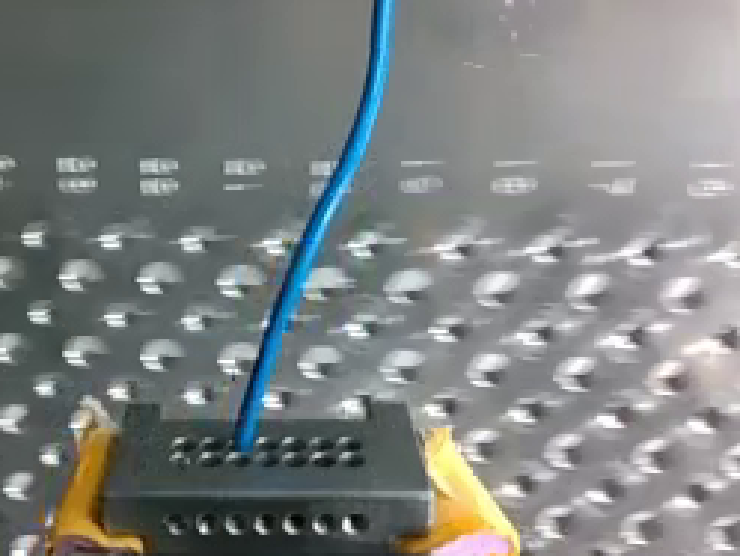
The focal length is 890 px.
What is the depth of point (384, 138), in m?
0.197
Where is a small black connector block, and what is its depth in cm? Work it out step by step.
Location: (322, 495)
Endpoints: (108, 480), (426, 480)
Apparent size = 426 - 108 = 318 px
Physical size ≈ 4.1 cm
Depth = focal length × physical size / apparent size = 890 × 4.1 / 318 = 11.5 cm
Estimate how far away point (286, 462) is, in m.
0.118
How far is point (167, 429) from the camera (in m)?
0.125
